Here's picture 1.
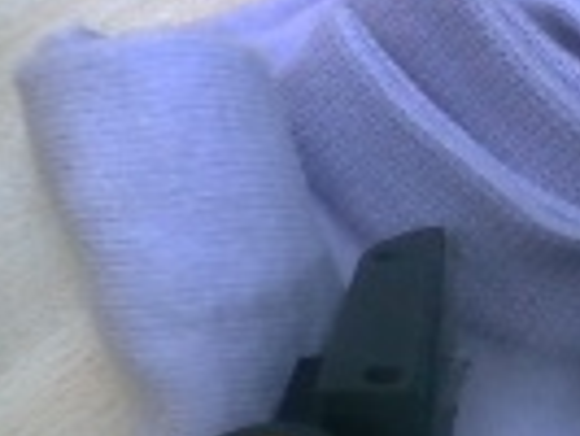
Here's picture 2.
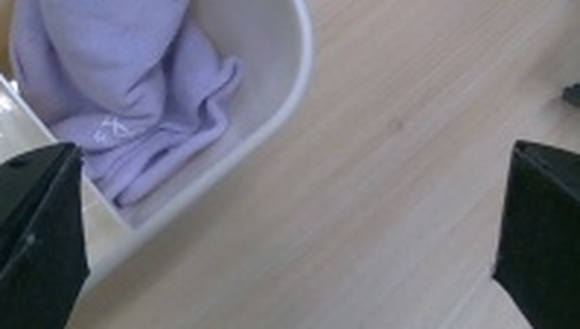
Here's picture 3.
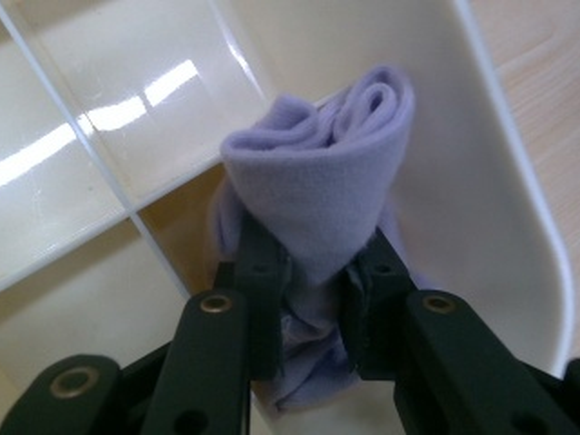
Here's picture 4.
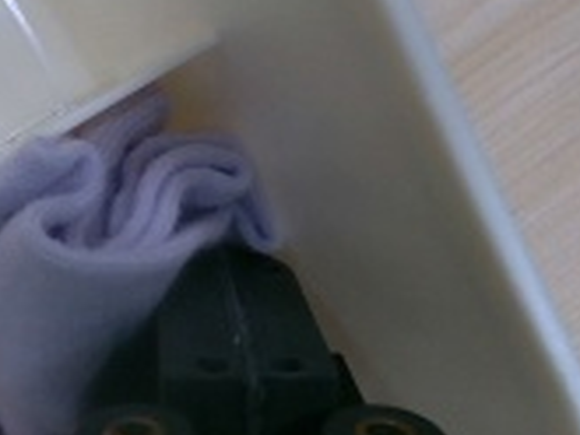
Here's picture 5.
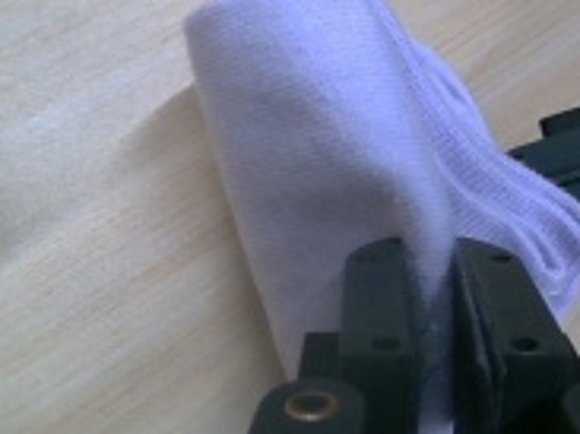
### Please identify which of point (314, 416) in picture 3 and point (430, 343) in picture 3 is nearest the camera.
point (430, 343) in picture 3

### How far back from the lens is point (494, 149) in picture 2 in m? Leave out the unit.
0.250

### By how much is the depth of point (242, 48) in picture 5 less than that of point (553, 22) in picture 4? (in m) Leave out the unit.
0.080

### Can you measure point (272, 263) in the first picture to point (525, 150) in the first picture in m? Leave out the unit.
0.027

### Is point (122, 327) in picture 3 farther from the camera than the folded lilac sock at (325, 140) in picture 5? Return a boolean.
true

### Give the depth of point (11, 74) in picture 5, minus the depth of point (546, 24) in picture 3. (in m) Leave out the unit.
-0.037

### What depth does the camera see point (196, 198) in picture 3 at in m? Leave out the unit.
0.121

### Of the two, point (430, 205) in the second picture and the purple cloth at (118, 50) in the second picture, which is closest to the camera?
purple cloth at (118, 50) in the second picture

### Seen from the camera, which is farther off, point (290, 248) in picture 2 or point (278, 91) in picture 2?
point (290, 248) in picture 2

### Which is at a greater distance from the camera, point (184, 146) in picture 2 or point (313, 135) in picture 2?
point (313, 135) in picture 2

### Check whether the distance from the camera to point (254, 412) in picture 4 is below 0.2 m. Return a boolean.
true

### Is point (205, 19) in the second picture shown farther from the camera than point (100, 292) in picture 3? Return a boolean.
true

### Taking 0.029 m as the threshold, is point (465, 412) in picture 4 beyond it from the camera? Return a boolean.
true

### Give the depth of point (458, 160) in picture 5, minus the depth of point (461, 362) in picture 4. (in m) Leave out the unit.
0.043

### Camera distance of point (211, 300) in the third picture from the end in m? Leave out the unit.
0.071

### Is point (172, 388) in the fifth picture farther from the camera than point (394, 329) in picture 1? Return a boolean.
true

